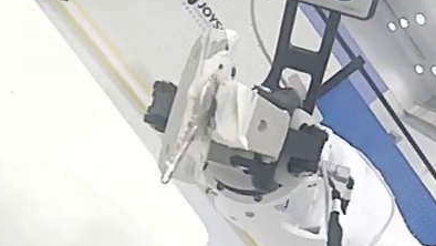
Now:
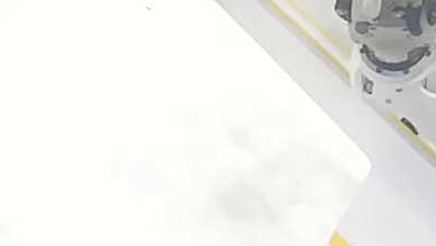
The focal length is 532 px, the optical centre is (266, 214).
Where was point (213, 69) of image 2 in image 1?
[54, 97]
